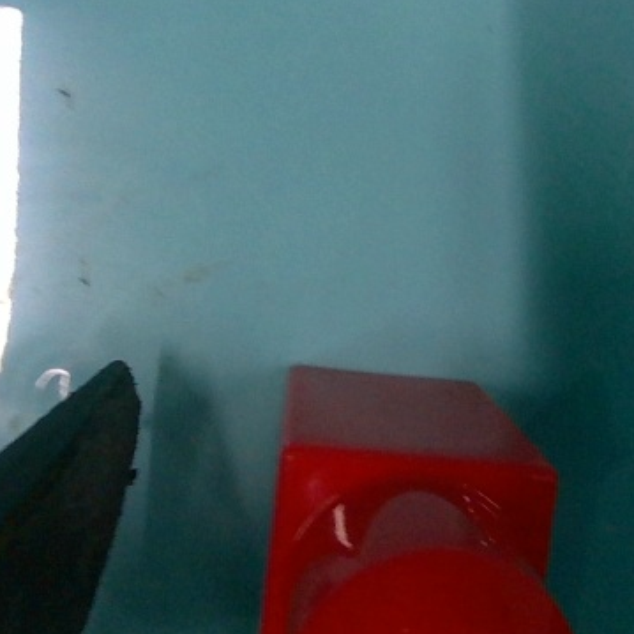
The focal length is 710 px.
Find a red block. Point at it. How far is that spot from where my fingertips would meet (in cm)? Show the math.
Where the fingertips would meet: pixel (403, 395), depth ≈ 10.1 cm
Red block: pixel (405, 497), depth ≈ 7.7 cm
Forward = object depth - fingertip depth = 7.7 - 10.1 = -2.4 cm
Right of the fingertips ≈ -0.2 cm
Down from the fingertips ≈ 0.6 cm
Straight-line distance = sqrt(forward^2 + right^2 + down^2) = sqrt((-2.4)^2 + (-0.2)^2 + 0.6^2) = 2.5 cm
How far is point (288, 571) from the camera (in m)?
0.083
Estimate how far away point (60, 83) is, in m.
0.110
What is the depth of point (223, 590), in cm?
11.2
